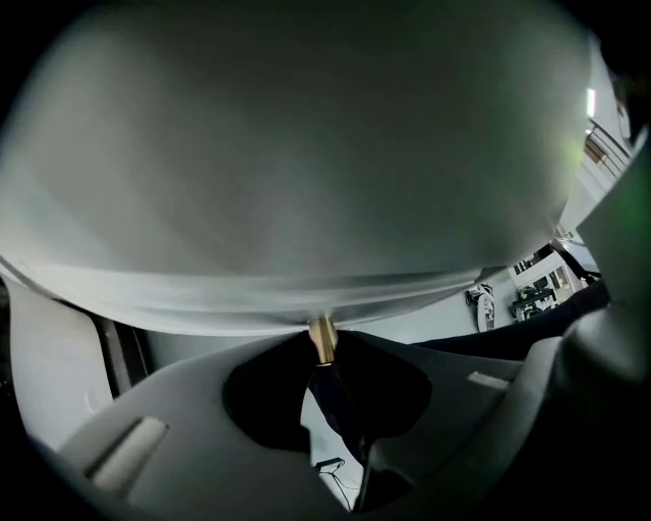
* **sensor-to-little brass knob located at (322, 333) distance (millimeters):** 93
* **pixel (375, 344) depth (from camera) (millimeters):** 69
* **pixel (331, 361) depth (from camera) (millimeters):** 86
